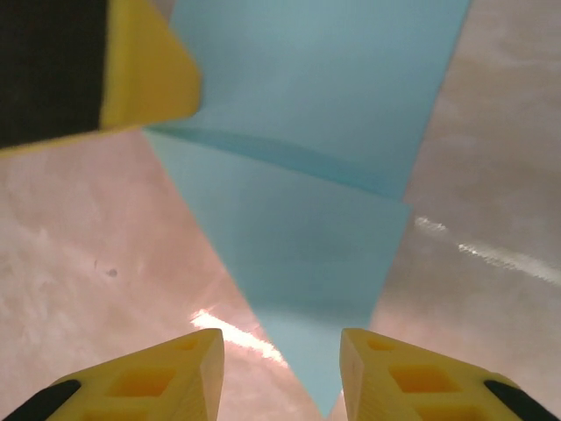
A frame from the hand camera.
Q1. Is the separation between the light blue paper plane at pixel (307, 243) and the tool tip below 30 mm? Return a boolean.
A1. False

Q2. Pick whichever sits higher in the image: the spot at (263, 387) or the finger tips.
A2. The finger tips

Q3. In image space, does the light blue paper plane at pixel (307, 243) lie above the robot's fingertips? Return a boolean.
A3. True

